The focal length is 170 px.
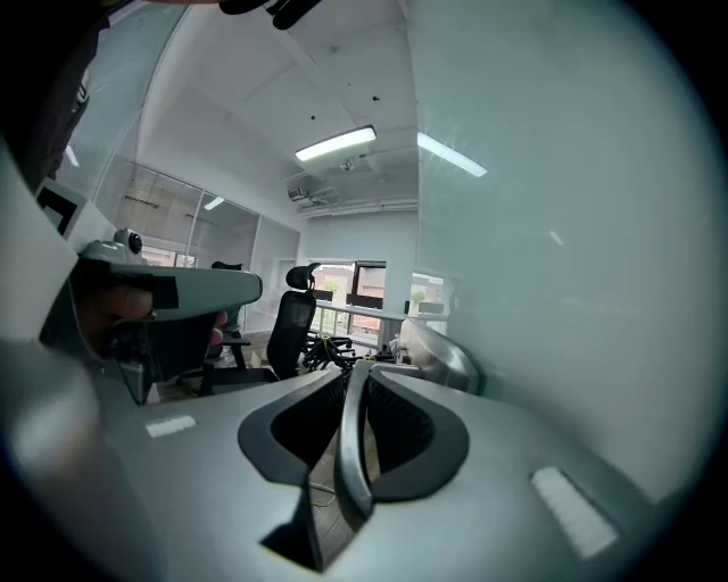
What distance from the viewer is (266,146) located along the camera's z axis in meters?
2.63

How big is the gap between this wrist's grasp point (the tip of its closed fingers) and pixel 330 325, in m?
3.77

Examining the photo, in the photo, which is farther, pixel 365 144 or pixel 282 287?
pixel 282 287

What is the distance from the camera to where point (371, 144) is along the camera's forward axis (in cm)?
254.3

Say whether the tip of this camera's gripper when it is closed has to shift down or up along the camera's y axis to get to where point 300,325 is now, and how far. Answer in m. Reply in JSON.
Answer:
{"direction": "down", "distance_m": 0.143}

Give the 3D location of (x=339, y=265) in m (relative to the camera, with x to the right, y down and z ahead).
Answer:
(-0.516, -0.538, 4.131)

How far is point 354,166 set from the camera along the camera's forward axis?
126.15 inches

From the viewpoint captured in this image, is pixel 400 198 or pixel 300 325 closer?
pixel 300 325

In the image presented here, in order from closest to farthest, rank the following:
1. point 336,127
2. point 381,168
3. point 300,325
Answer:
point 300,325 → point 336,127 → point 381,168

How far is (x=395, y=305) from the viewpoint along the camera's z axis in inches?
131.23

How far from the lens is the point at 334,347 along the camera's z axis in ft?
6.98

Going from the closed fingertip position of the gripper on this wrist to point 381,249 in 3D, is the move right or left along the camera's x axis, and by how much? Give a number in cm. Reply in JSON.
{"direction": "right", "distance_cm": 44.5}

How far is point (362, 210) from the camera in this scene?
350.6 cm

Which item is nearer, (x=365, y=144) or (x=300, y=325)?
(x=300, y=325)

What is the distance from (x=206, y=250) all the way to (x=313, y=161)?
2704 mm

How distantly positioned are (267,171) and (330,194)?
1.46m

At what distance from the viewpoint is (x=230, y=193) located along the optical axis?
243.0cm

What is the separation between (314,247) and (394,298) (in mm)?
2431

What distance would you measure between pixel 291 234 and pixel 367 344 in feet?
10.19

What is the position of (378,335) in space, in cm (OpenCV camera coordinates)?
(35.4, 98.6, 341.4)

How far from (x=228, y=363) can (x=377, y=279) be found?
304.1 cm

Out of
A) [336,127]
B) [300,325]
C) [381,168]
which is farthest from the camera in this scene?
[381,168]

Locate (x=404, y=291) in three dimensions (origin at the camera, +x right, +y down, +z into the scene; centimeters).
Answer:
(84.6, 7.9, 327.9)

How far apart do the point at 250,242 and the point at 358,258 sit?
7.456 feet

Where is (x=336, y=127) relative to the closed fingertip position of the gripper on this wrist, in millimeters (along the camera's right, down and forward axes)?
(-404, -2728, 2145)

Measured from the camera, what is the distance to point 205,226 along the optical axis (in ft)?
7.25

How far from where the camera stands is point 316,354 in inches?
83.90
